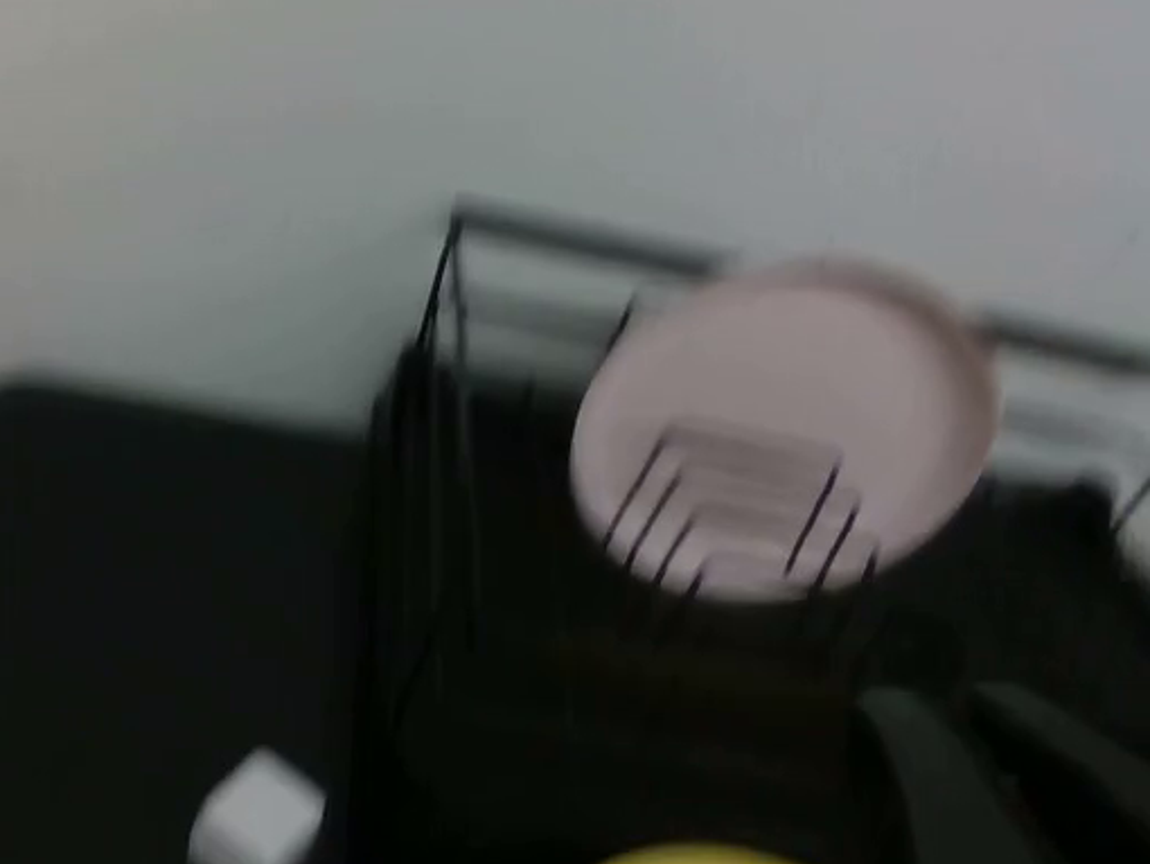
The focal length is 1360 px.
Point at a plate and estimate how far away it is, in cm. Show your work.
Pixel: (785, 429)
Edge pixels: (573, 489), (993, 376)
Size in the image = sqrt((993 - 573)**2 + (489 - 376)**2) = 435 px
Physical size ~ 19.2 cm
Distance = focal length * physical size / size in the image = 1360 * 19.2 / 435 = 60.0 cm
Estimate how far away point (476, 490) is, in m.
0.700
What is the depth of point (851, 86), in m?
0.626
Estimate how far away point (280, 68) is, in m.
0.618
